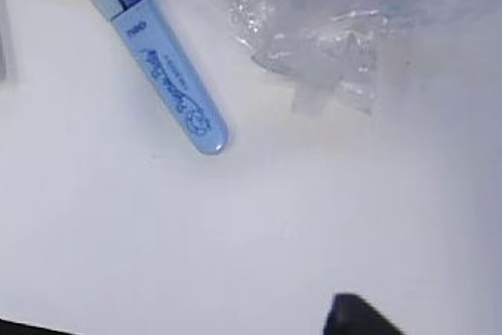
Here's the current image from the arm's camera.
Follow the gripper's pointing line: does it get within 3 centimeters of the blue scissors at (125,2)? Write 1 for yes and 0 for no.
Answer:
1
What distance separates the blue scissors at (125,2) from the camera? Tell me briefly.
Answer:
It's about 29.0 centimeters away.
